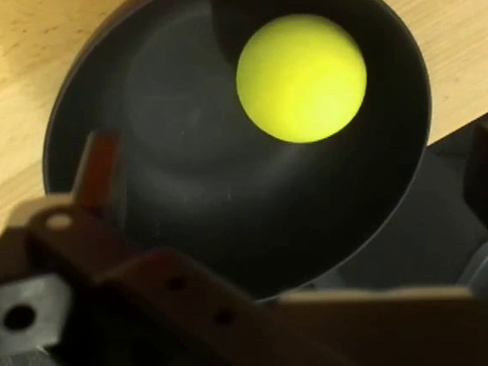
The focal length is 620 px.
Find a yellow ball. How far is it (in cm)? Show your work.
Pixel: (299, 65)
Edge pixels: (237, 78), (365, 78)
Size in the image = 365 - 237 = 128 px
Real size ≈ 5.6 cm
Distance from the camera = focal length × real size / size in the image = 620 × 5.6 / 128 = 27.1 cm
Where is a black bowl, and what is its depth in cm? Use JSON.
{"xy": [269, 205], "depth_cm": 34.2}
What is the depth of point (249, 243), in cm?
33.4
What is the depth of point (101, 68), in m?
0.29
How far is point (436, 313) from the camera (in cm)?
9.1
